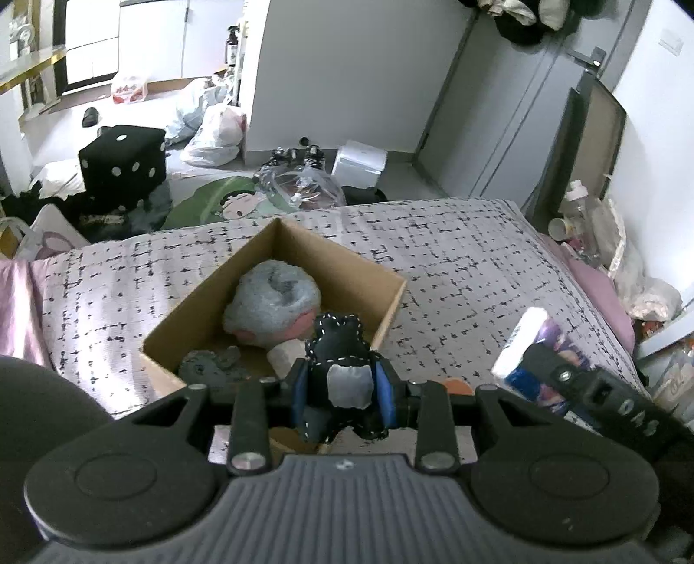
Input: Is the black dice-shaped cube at column 121, row 161 more in the foreground than pixel column 401, row 100?
[1] Yes [2] No
Output: [1] Yes
Input: How far from the camera would you say pixel column 226, row 404 is?
[1] 17.4 cm [2] 8.8 cm
Output: [2] 8.8 cm
Input: What's the z-distance of the dark grey plush at column 207, row 366 from the camera?
[1] 90.9 cm [2] 60.2 cm [3] 26.4 cm [4] 39.9 cm
Output: [3] 26.4 cm
Input: Give the depth of the white box at column 359, row 161 relative to the camera.
[1] 125.5 cm [2] 187.3 cm [3] 279.5 cm
Output: [1] 125.5 cm
Input: Does the gap between the lens and the pack at column 515, row 345 exceed 8.3 cm?
[1] Yes [2] No
Output: [1] Yes
Input: How much more depth does pixel column 114, row 61 have than the open cardboard box at column 391, row 312?
[1] 238.5 cm [2] 125.9 cm [3] 66.4 cm
Output: [2] 125.9 cm
